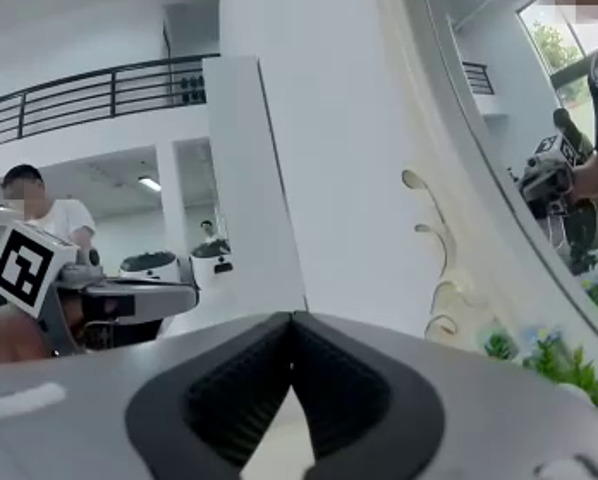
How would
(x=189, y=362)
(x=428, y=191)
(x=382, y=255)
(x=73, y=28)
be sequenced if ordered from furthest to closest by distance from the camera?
(x=73, y=28)
(x=382, y=255)
(x=428, y=191)
(x=189, y=362)

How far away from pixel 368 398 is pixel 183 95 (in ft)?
13.094

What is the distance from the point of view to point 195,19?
329.3 cm

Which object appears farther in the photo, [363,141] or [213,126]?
[213,126]

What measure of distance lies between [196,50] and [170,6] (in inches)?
45.35

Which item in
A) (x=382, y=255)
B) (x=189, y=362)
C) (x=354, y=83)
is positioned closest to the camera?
(x=189, y=362)

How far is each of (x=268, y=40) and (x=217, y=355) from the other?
3.367 feet

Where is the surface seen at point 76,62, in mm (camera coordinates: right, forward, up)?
(-3663, 2740, 2672)

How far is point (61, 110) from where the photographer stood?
2650 millimetres

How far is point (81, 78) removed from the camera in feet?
8.764

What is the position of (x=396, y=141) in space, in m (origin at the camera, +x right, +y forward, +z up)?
(0.129, 0.312, 0.125)

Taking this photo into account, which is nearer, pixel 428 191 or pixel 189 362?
pixel 189 362

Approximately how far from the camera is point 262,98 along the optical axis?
3.305 ft

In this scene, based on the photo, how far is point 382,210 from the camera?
39.7 cm

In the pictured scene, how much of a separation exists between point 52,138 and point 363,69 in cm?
429.5

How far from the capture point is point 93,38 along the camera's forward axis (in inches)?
109.23

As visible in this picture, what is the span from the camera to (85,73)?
2.686m

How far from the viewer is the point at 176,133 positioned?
9.576ft

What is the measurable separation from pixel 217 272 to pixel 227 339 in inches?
94.62

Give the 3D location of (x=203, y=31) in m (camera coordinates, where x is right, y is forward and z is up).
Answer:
(-1.667, 3.373, 3.504)

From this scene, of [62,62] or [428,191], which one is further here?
[62,62]

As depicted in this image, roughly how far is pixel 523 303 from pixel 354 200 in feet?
1.115

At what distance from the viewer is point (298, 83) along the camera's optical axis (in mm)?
607
